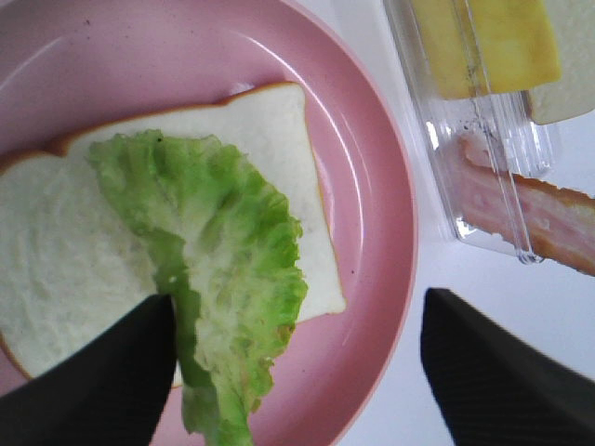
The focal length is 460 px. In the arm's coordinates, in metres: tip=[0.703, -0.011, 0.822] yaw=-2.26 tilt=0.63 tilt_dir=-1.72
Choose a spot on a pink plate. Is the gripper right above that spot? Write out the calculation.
Pink plate: pixel (85, 62)
Going straight down, the gripper lands at: (202, 276)
Gap right in the image ≈ -0.037 m
Gap up in the image ≈ 0.078 m
Image right, in the arm's axes = (cos(yaw), sin(yaw)) = (cos(-2.26), sin(-2.26)) = (-0.636, -0.772)
Image up, in the arm's axes = (-sin(yaw), cos(yaw)) = (0.772, -0.636)
Move = gap right * image right + gap up * image up = -0.037 * (-0.636, -0.772) + 0.078 * (0.772, -0.636) = (0.084, -0.021) m
New position = tip + move = (0.703, -0.011) + (0.084, -0.021) = (0.787, -0.032) m
Length of the move = sqrt(0.084^2 + (-0.021)^2) = 0.087 m
Lined up (within 0.02 m)? 0.087 >= 0.02, so no
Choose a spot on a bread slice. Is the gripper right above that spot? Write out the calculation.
Bread slice: pixel (77, 268)
Going straight down, the gripper lands at: (202, 276)
Gap right in the image ≈ -0.042 m
Gap up in the image ≈ 0.007 m
Image right, in the arm's axes = (cos(yaw), sin(yaw)) = (cos(-2.26), sin(-2.26)) = (-0.636, -0.772)
Image up, in the arm's axes = (-sin(yaw), cos(yaw)) = (0.772, -0.636)
Move = gap right * image right + gap up * image up = -0.042 * (-0.636, -0.772) + 0.007 * (0.772, -0.636) = (0.032, 0.028) m
New position = tip + move = (0.703, -0.011) + (0.032, 0.028) = (0.735, 0.017) m
Length of the move = sqrt(0.032^2 + 0.028^2) = 0.043 m
Lined up (within 0.02 m)? 0.043 >= 0.02, so no
